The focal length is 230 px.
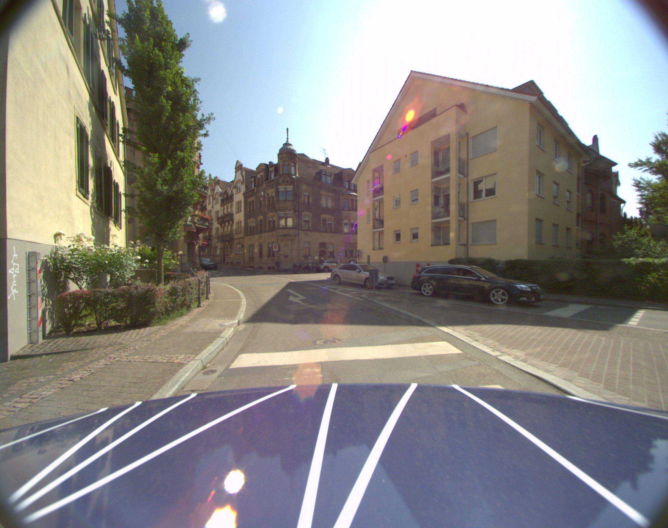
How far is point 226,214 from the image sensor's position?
140 feet

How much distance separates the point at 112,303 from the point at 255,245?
31.4m

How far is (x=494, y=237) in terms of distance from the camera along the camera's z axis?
555 inches

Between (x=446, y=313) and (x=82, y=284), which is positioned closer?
(x=82, y=284)

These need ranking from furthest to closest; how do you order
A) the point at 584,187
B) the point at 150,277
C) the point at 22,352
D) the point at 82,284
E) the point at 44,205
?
the point at 584,187 → the point at 150,277 → the point at 82,284 → the point at 44,205 → the point at 22,352

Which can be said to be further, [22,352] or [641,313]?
[641,313]

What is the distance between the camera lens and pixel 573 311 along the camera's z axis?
26.4 feet

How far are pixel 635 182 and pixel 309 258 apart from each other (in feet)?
88.4

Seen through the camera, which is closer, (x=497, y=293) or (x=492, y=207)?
(x=497, y=293)

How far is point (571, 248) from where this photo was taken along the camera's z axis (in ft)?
58.6

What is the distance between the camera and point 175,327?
5581mm

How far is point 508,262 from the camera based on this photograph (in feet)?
44.3

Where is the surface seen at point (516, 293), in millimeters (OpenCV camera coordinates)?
(6138, 905, 7962)

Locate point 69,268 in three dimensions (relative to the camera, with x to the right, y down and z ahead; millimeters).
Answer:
(-5708, 39, 5046)

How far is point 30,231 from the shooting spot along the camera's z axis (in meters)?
4.00

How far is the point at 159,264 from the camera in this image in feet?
31.4

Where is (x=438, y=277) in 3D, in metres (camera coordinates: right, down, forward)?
(4.45, 0.45, 10.15)

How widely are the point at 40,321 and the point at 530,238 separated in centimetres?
1818

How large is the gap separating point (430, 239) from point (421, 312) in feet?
33.6

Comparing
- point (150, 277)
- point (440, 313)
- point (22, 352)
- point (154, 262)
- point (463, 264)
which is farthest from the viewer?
point (463, 264)

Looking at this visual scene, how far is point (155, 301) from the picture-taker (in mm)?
5153

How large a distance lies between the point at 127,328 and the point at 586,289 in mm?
16066

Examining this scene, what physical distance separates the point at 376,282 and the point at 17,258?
961cm
